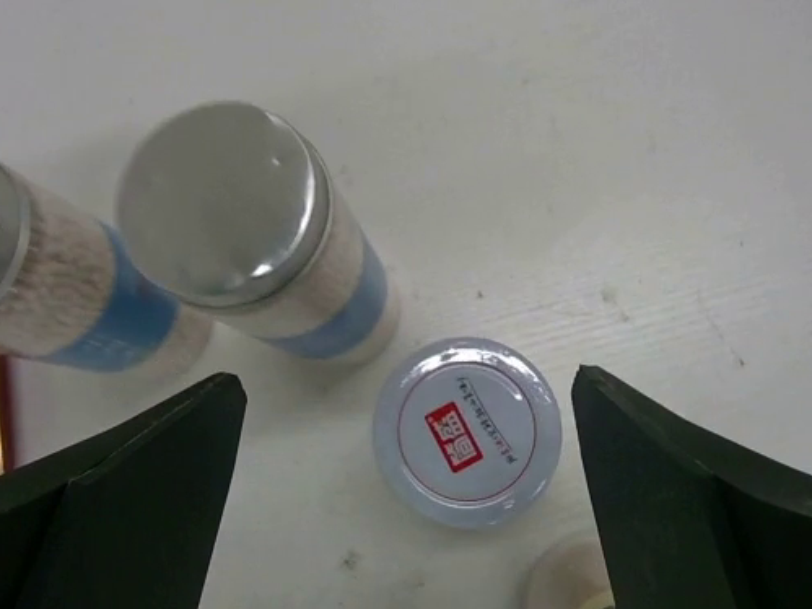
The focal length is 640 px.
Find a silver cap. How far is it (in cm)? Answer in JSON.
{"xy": [223, 199], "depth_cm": 17.1}
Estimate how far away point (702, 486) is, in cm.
8.0
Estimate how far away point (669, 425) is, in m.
0.105
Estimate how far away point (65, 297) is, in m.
0.211
